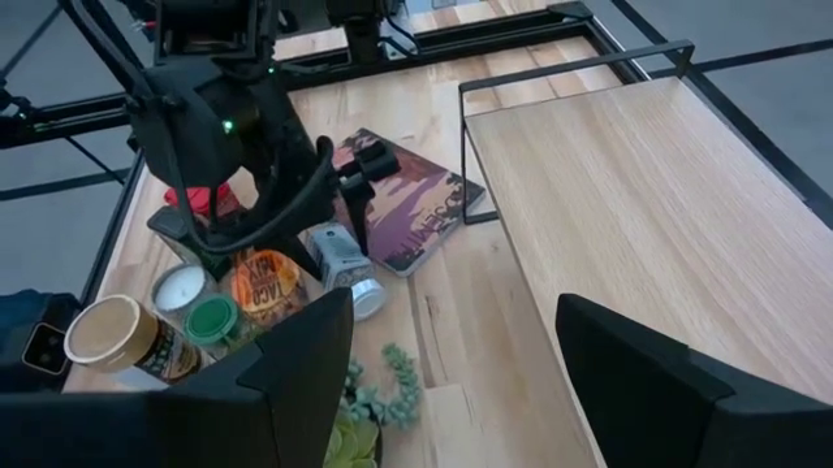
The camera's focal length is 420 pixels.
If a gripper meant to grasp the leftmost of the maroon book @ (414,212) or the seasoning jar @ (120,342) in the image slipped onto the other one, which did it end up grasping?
the maroon book
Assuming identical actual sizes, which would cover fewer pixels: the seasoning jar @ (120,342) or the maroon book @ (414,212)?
the maroon book
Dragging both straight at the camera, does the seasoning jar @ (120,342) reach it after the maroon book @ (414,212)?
no
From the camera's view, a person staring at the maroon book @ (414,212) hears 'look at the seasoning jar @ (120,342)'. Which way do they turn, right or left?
left
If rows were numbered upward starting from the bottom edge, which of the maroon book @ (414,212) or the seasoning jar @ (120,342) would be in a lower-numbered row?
the seasoning jar
